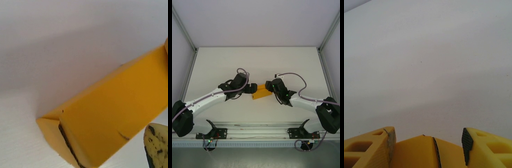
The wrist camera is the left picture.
Input: Are the gripper fingertips closer than 7.7 centimeters to the paper box located at [118, 110]? Write 1 for yes and 0 for no.
Output: 1
